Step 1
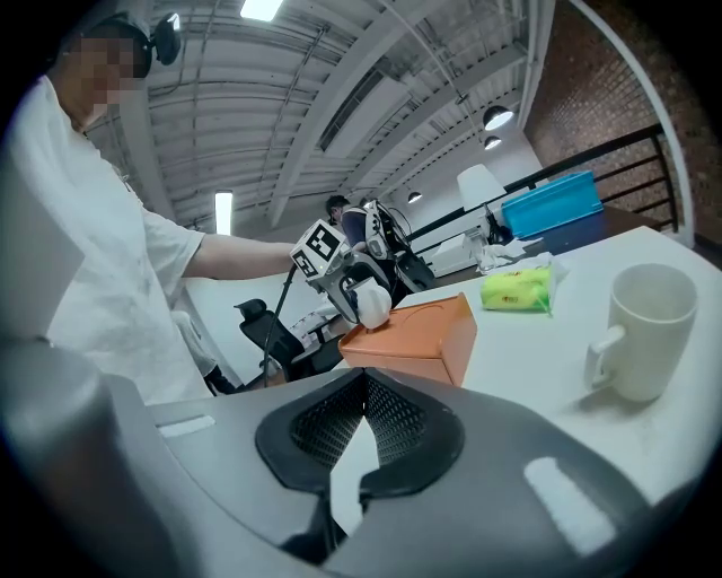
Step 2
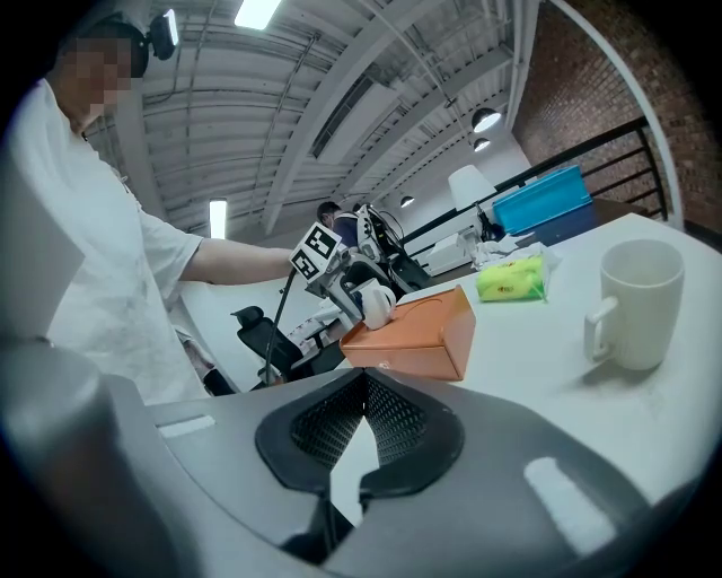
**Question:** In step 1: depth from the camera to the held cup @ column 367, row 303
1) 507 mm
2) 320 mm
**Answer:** 2)

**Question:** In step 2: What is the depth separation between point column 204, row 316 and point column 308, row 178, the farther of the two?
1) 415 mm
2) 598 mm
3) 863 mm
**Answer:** 2)

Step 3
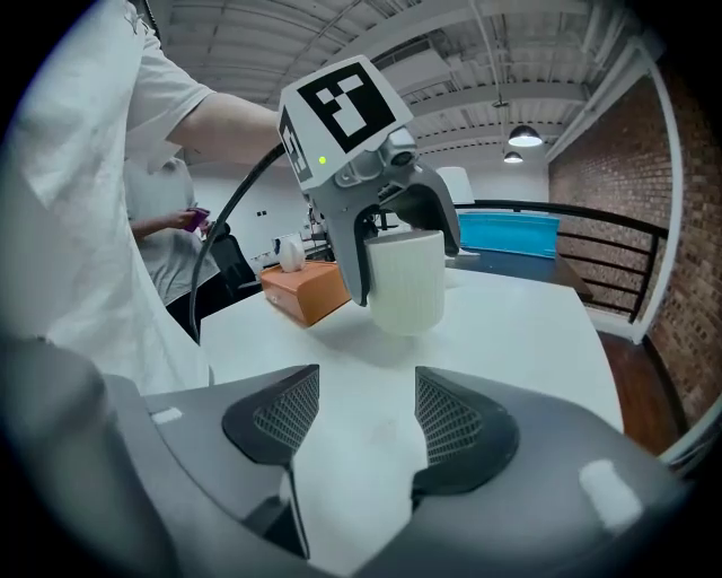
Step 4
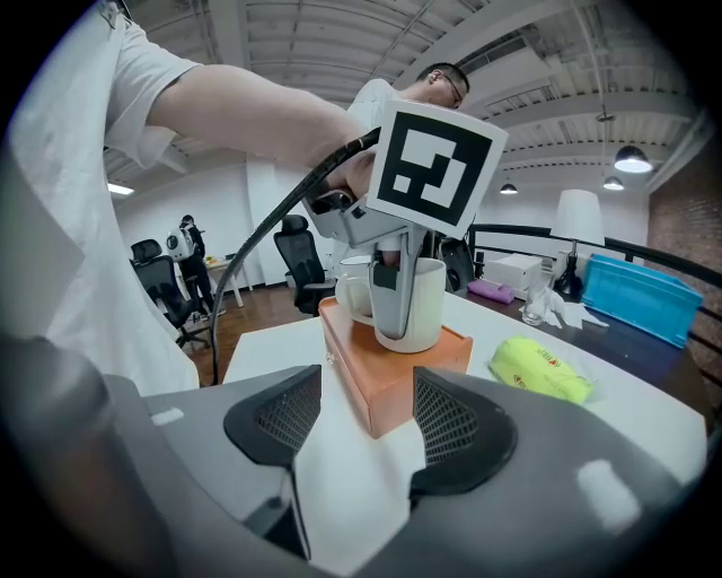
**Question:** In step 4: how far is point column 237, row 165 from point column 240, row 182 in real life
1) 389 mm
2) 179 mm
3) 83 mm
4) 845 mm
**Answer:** 1)

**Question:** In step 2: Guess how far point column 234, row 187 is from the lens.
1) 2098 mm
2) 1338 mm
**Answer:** 1)

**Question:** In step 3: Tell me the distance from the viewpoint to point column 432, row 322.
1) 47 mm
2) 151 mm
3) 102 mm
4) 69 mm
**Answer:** 2)

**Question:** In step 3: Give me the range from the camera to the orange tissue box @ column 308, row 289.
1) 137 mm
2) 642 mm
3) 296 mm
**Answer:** 3)

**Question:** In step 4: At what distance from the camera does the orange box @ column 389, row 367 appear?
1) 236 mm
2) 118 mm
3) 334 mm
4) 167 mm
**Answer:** 4)

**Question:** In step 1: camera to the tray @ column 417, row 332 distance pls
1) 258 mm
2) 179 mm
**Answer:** 1)

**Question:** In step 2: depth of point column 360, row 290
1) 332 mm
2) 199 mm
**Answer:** 1)

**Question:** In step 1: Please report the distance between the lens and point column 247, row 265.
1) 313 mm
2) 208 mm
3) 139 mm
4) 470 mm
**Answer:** 1)

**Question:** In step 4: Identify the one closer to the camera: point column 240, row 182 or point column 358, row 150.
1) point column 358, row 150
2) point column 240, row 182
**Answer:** 1)

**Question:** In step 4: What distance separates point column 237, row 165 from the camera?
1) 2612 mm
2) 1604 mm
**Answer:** 1)

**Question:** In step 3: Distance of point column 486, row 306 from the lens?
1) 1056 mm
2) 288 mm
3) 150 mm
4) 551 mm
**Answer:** 2)

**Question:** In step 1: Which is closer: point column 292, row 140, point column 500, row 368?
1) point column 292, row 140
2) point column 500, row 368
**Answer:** 2)

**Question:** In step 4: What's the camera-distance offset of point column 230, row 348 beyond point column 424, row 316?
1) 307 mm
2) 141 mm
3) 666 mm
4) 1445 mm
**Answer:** 4)

